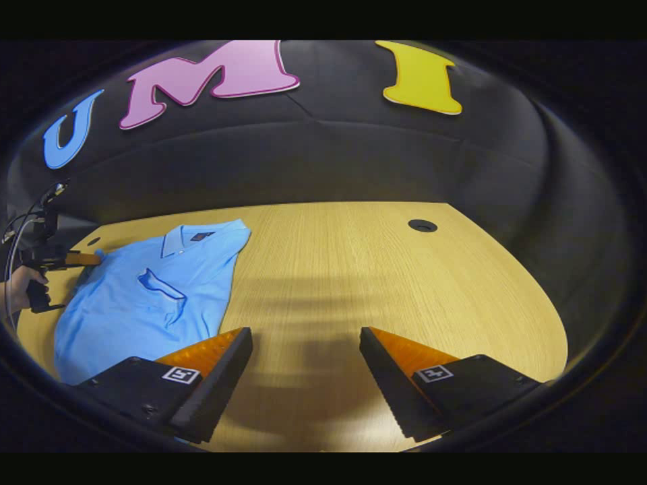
How far from the camera would you say the table at [385, 289] is (centimeters)?
~21.5 cm.
What's the z-distance of the point at [474, 279] from the camera (centimeters)?
~22.3 cm.
Is the camera more than 30 cm away from the point at [377, 343]?
No.
If you measured from the camera, how much farther would the point at [453, 320] be than the point at [284, 399] (centimeters)?
~6.2 cm.
